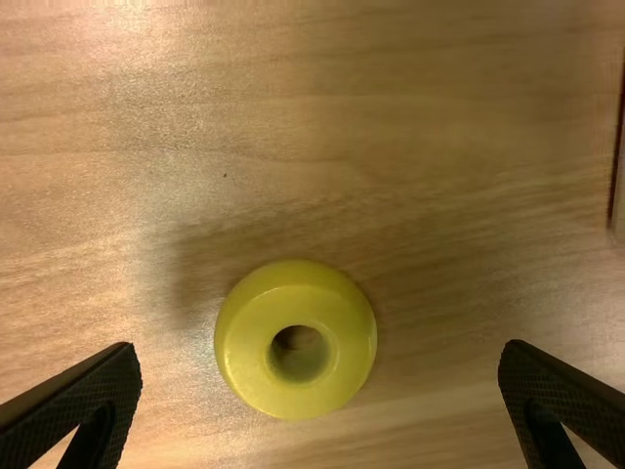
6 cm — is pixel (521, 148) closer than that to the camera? nope
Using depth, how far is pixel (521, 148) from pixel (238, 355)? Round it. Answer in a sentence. I'd say 11 cm.
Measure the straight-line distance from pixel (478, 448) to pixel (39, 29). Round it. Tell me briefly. approx 20 cm
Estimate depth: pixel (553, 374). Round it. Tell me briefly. 7 cm, roughly.
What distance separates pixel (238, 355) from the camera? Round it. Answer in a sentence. It's roughly 11 cm from the lens.
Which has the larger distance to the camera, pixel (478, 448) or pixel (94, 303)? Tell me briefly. Farther: pixel (478, 448)
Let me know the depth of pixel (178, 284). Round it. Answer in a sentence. It's about 12 cm away.
